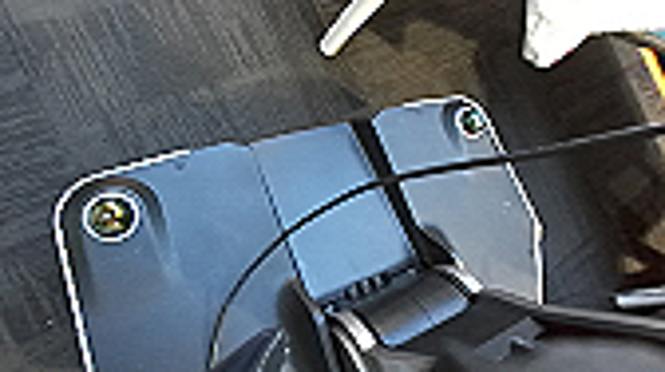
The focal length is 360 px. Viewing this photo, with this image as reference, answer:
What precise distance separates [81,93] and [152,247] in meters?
0.407

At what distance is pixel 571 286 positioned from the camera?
104.6 cm

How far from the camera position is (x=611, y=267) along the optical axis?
1.134m

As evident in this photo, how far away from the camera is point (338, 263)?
480 mm

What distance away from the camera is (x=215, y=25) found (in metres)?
0.741

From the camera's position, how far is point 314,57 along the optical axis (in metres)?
0.823

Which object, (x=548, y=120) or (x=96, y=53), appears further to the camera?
(x=548, y=120)

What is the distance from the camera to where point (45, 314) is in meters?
0.569

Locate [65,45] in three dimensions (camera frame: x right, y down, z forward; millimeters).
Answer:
(-467, -268, 627)

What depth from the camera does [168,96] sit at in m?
0.685

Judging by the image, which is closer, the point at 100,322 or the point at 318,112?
the point at 100,322

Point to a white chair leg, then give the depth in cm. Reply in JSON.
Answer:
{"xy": [350, 25], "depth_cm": 75.6}

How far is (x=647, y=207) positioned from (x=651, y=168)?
0.168m

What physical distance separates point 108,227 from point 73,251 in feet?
0.134

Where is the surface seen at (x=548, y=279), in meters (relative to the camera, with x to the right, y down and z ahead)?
(0.631, 0.239, 1.011)

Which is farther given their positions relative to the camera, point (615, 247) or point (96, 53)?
point (615, 247)

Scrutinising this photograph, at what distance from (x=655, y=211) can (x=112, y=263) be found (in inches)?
66.89

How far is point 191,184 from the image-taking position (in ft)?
1.424
